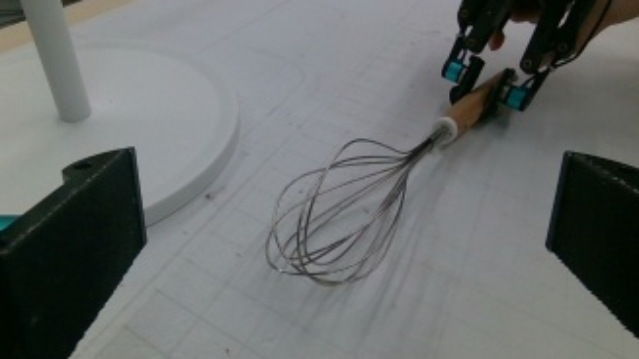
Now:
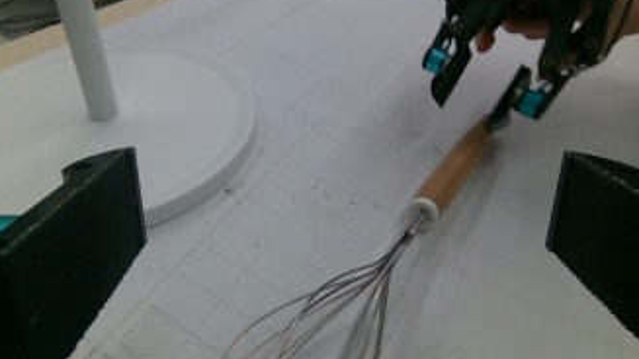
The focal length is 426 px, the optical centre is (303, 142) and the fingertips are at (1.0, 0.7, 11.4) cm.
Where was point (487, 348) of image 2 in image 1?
out of view
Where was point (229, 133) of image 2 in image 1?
[210, 134]
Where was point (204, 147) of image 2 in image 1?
[183, 149]
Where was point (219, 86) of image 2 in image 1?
[200, 84]
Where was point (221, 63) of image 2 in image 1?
[202, 60]
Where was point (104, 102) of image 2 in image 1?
[75, 102]
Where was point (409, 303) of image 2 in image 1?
[401, 316]
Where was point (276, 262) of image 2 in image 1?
[259, 274]
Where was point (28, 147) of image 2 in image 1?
out of view
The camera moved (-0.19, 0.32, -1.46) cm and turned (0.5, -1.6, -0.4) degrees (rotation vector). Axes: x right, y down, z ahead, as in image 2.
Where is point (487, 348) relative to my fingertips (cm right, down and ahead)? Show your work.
Match in image 1: out of view, so can't triangulate
Depth by eye ≈ 18.8 cm
Right of the camera = (x - centre x) × depth / focal length = (487 - 303) × 18.8 / 426 = 8.1 cm
Down from the camera = (y - centre y) × depth / focal length = (348 - 142) × 18.8 / 426 = 9.1 cm
From the fingertips = (right, down, depth) - fingertips = (8.1, 9.1, 18.8) - (1.0, 0.7, 11.4) = (7.1, 8.4, 7.4) cm
Would the fingertips close on that exact spot? no
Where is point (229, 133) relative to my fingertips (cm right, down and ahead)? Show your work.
Match in image 1: (210, 134)
Lens distortion: small
With the camera's turn undone = (210, 134) rotated by (-0.5, 1.6, 0.4) degrees = (222, 137)
Shift in x = 222 - 229 = -7 px, too small to triangulate
Depth by eye ≈ 28.4 cm
Right of the camera = (x - centre x) × depth / focal length = (229 - 303) × 28.4 / 426 = -4.9 cm
Down from the camera = (y - centre y) × depth / focal length = (133 - 142) × 28.4 / 426 = -0.6 cm
From the fingertips = (right, down, depth) - fingertips = (-4.9, -0.6, 28.4) - (1.0, 0.7, 11.4) = (-5.9, -1.3, 17.0) cm
Would the fingertips close on that exact spot? no
